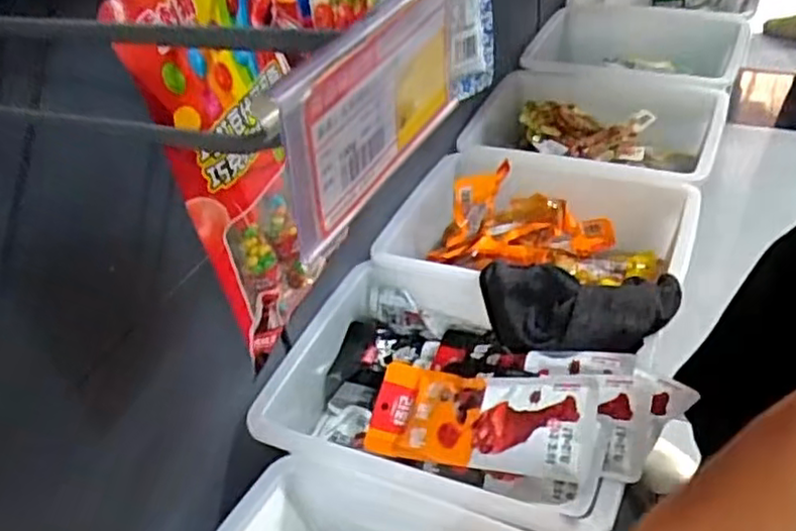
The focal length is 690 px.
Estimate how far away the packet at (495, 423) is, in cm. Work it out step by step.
Edges: (373, 406), (598, 435)
Actual size ≈ 21.4 cm
Size in the image = √((598 − 373)² + (435 − 406)²) = 227 px
Distance = focal length × actual size / size in the image = 690 × 21.4 / 227 = 65.0 cm
